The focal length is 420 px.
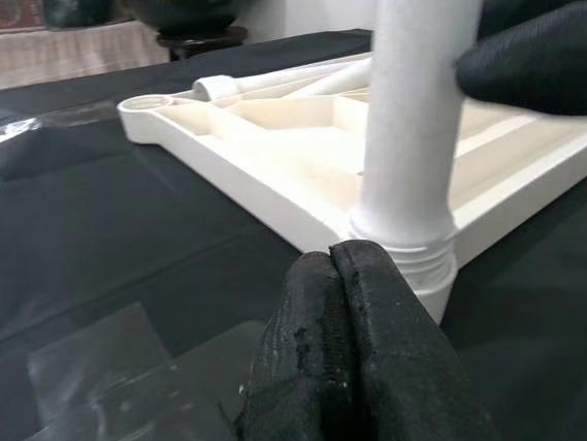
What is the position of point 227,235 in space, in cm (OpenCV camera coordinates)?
(-4.2, 1.0, 26.9)

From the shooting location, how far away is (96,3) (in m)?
1.025

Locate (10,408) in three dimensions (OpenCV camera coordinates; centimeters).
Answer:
(-11.8, 7.8, 17.9)

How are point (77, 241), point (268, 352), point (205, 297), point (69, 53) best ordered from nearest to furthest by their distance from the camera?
point (268, 352), point (205, 297), point (77, 241), point (69, 53)

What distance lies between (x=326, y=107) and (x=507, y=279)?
252 mm

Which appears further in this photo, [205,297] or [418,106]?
[205,297]

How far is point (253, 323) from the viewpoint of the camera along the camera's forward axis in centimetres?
20.7

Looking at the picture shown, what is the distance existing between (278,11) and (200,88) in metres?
0.697

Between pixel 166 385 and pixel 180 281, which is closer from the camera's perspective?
pixel 166 385

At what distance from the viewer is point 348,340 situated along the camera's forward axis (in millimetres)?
65

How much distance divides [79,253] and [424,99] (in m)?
0.223

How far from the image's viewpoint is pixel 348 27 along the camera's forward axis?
0.887m

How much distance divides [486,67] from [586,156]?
0.771 feet

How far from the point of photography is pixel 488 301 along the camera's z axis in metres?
0.210

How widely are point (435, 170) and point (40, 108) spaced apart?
495mm

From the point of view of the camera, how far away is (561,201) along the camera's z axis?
28.4 cm

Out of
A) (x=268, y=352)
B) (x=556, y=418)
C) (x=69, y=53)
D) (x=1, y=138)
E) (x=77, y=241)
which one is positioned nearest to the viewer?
(x=268, y=352)

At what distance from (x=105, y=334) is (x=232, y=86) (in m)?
0.298

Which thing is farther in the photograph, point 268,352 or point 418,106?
point 418,106

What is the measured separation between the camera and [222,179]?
0.309 metres

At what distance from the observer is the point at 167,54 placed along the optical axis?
3.493 ft

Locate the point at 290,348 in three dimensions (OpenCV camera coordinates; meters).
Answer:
(0.000, 0.019, 0.063)

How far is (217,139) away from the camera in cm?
38.7
